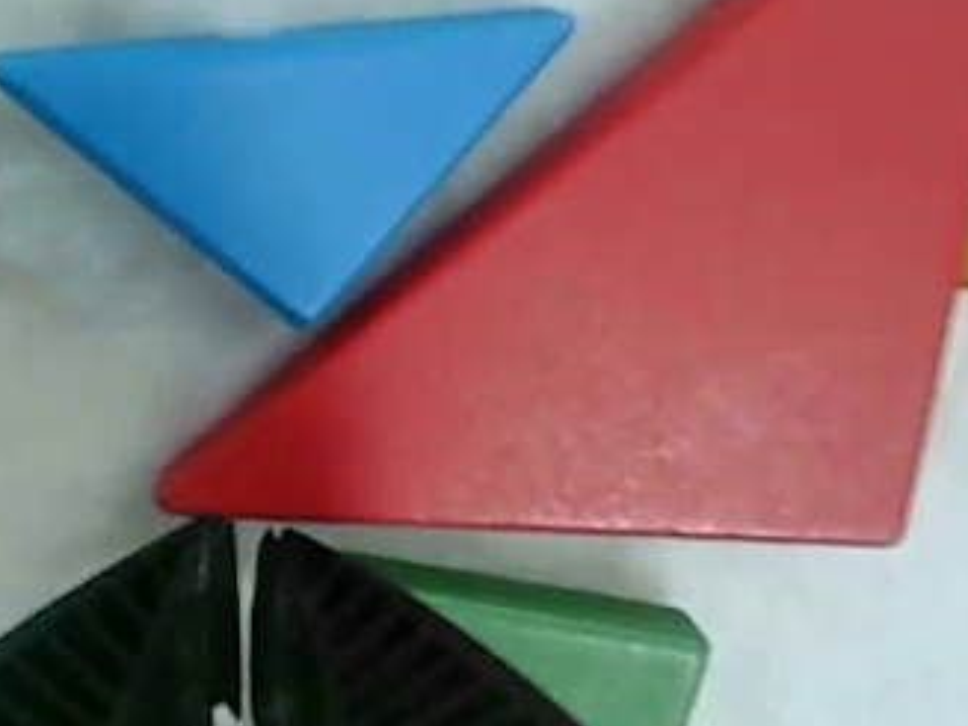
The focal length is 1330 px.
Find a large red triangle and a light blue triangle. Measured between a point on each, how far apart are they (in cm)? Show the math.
Large red triangle: pixel (685, 315), depth ~ 11.9 cm
Light blue triangle: pixel (285, 137), depth ~ 10.9 cm
Offset across the image ~ 3.8 cm
Depth offset = 11.9 - 10.9 = 1.0 cm
Total distance = sqrt(offset across the image**2 + depth offset**2) = sqrt(3.8**2 + 1.0**2) = 3.9 cm
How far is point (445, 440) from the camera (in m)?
0.121
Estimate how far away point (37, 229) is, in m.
0.119
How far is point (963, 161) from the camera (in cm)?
11.6
